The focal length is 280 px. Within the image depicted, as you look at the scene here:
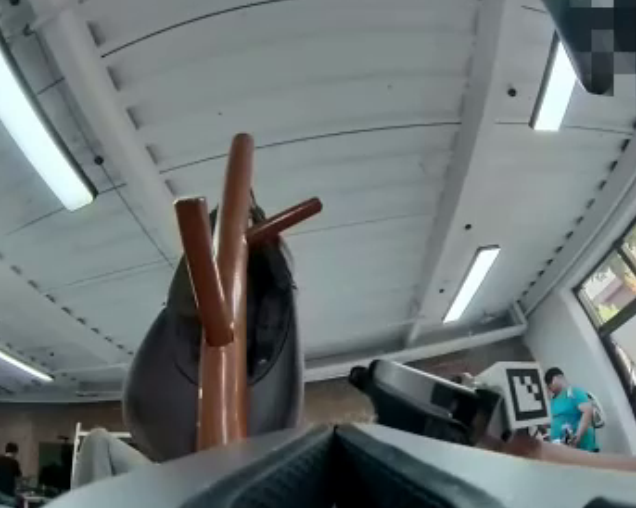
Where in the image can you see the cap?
(271, 342)

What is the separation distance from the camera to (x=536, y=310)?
316.0cm

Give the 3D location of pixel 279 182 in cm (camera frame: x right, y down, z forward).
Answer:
(-23.9, -44.0, 171.3)

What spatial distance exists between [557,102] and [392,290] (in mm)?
2096

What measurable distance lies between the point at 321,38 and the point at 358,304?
7.690ft

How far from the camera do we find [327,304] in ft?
9.191

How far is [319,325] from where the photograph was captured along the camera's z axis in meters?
3.118

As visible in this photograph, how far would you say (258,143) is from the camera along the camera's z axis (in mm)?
1512

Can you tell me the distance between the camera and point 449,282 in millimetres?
2781

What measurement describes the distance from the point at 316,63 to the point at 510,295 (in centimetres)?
357.6

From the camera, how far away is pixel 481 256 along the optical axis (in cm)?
195.0

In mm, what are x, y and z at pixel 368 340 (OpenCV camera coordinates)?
(673, 1158, 3601)

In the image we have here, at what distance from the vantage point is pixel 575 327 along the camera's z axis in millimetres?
2511

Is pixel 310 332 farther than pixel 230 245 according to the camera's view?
Yes

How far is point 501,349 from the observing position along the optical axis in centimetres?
344.2

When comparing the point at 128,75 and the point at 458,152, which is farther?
the point at 458,152

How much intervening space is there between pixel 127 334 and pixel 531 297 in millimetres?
5080
